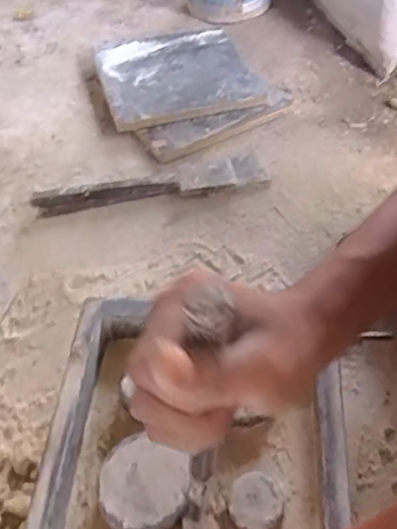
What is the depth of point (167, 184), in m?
0.815
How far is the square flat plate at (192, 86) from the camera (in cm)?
100.1
